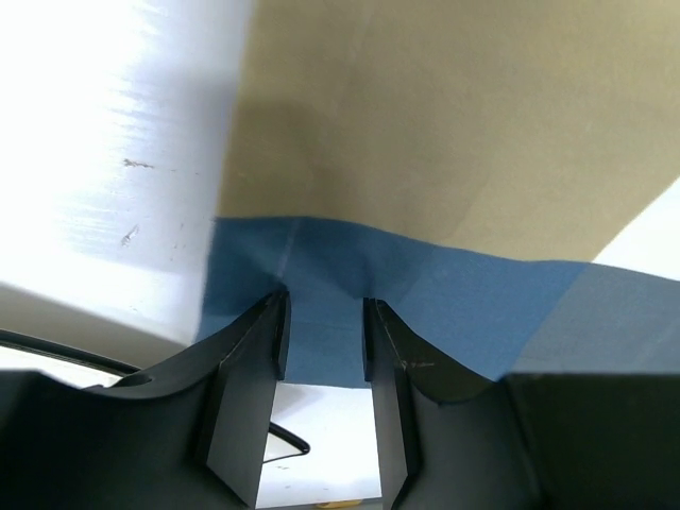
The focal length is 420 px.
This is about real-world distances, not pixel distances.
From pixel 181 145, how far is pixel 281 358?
0.253 feet

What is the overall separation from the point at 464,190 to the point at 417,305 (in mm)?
51

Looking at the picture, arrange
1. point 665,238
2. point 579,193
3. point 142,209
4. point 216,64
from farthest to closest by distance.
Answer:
point 665,238, point 579,193, point 142,209, point 216,64

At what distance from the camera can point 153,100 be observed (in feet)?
0.313

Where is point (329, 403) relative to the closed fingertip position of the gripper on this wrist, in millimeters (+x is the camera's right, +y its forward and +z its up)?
(1, 71, -60)

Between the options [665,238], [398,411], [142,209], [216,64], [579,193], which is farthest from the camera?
[665,238]

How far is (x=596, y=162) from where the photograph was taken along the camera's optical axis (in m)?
0.130

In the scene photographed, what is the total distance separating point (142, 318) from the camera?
0.147 m

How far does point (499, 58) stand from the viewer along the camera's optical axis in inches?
3.91

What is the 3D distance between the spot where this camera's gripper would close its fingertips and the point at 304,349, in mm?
29

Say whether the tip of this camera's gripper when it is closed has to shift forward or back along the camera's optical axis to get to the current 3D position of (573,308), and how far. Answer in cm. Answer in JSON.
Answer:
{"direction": "forward", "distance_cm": 3.5}

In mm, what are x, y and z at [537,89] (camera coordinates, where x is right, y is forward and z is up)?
(51, 108, 44)

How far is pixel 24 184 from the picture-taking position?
104 mm

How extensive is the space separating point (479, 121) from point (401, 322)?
0.190 ft

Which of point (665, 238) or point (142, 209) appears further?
point (665, 238)

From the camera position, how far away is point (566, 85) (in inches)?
4.30

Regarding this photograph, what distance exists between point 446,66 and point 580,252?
10.1 cm

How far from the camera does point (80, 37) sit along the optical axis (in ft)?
0.276

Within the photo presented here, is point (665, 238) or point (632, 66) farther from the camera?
point (665, 238)

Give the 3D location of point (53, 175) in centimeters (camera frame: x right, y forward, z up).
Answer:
(-7.2, 10.4, 2.1)

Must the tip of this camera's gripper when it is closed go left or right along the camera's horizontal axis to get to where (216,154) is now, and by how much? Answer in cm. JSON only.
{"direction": "left", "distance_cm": 2.6}

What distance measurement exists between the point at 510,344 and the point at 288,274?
11.9cm

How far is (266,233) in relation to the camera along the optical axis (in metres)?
0.126

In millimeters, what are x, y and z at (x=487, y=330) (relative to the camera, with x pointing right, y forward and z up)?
(64, 182, -32)

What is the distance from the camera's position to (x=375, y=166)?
114mm

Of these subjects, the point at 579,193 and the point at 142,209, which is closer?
the point at 142,209

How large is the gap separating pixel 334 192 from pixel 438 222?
0.037m
